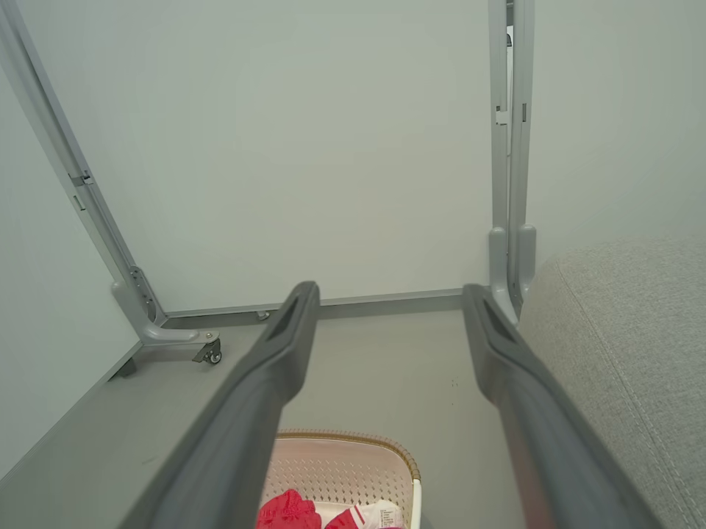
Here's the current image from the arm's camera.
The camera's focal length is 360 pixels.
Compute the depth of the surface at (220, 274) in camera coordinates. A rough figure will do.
Close to 101 centimetres.
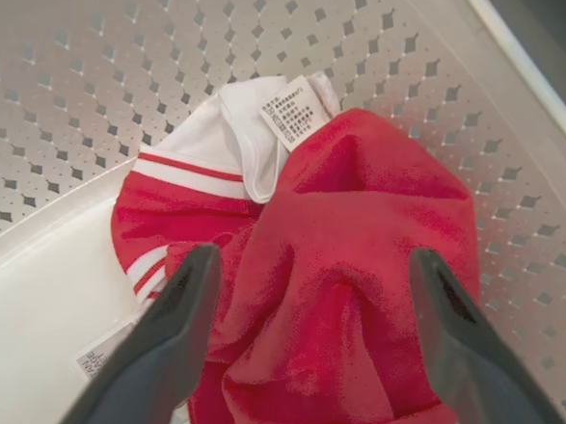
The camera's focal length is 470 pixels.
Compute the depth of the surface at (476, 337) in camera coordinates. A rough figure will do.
Close to 8 centimetres.
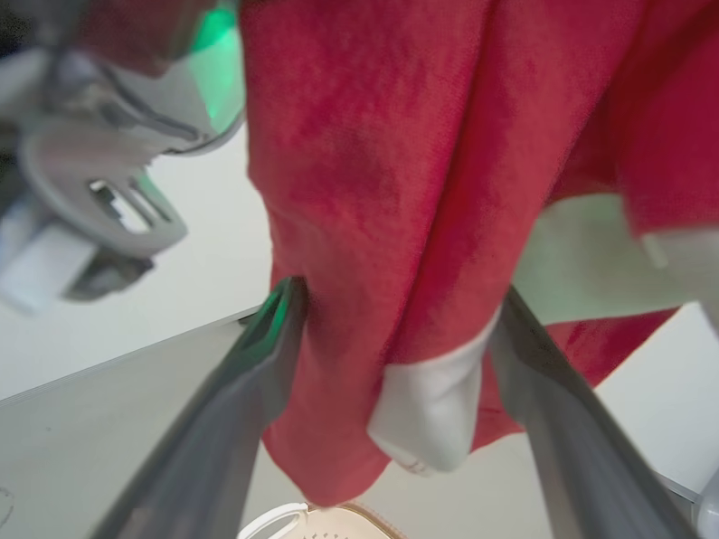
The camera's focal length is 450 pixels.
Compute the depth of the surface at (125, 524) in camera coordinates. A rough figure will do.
Close to 6 centimetres.
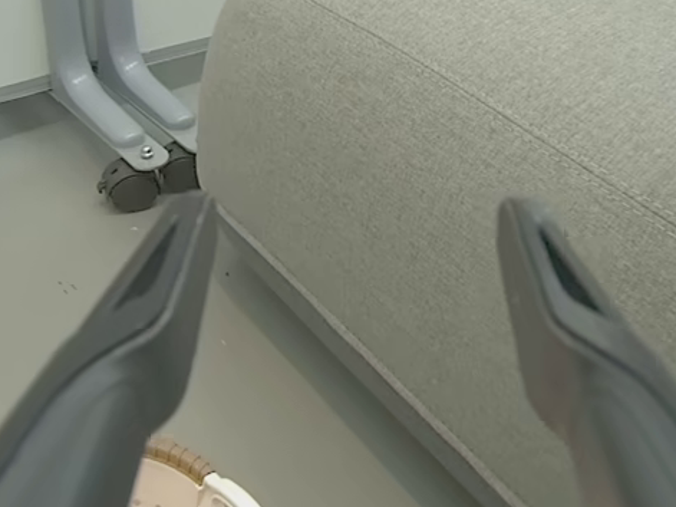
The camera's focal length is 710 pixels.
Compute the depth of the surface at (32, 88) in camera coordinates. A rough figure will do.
Close to 81 centimetres.
